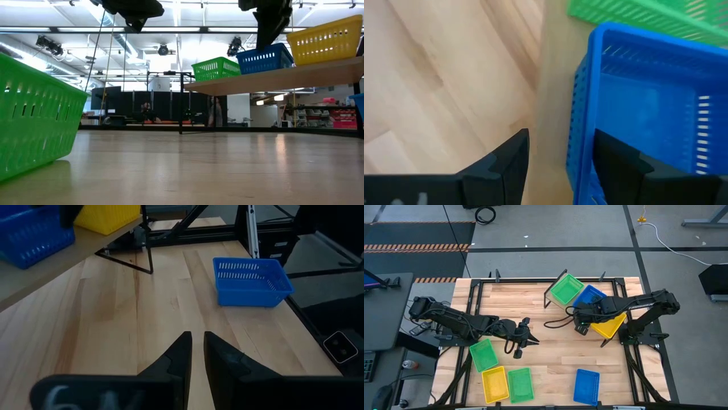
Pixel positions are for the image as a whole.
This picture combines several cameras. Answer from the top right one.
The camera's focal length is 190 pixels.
**Question:** How much approach distance remains between the fingertips and the shelf board at x=552, y=114? Report lengths in inches. No need to be exact. Digits only.
**Answer:** 2

